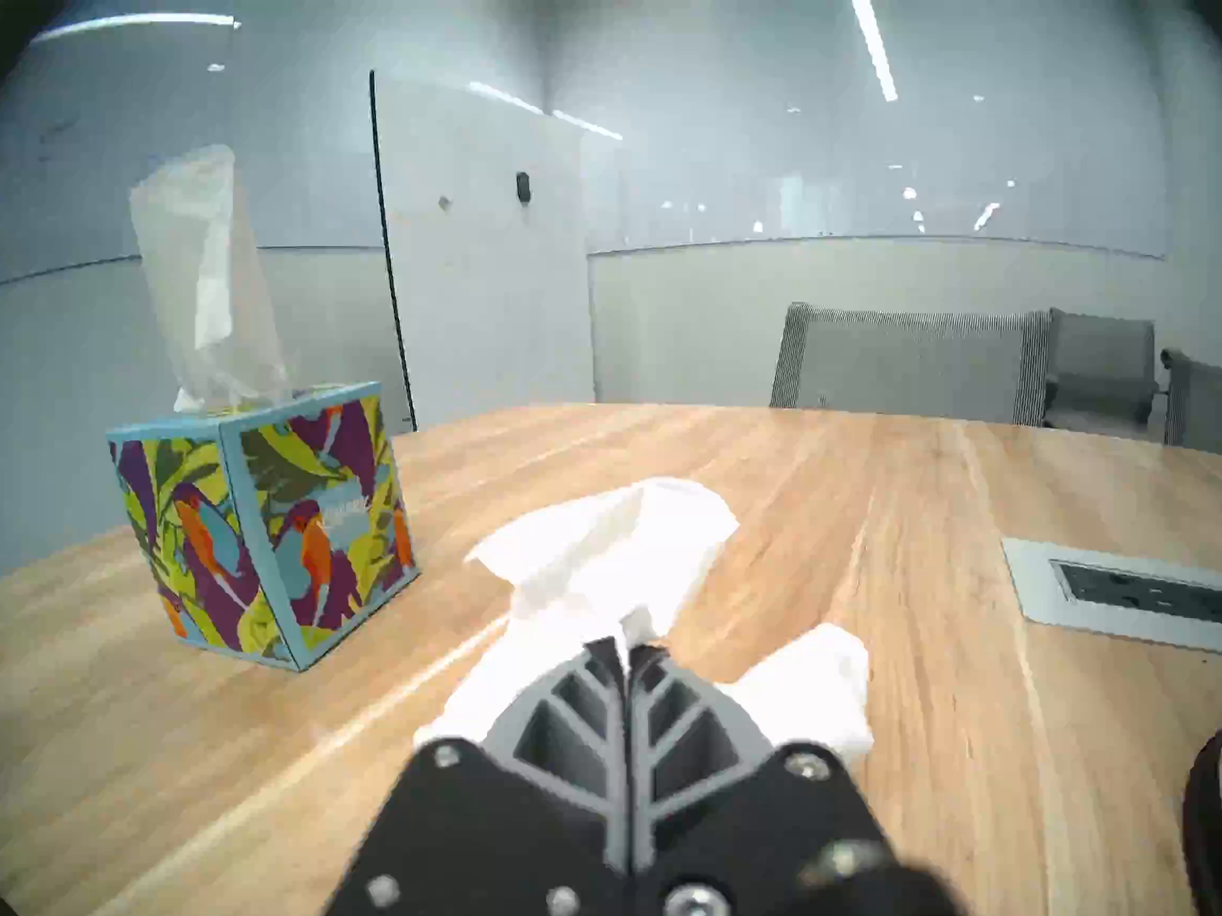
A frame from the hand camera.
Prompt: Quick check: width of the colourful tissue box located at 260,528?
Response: approximately 149 mm

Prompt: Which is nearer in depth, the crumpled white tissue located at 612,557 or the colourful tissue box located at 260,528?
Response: the crumpled white tissue

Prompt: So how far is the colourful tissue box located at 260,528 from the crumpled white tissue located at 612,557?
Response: approximately 180 mm

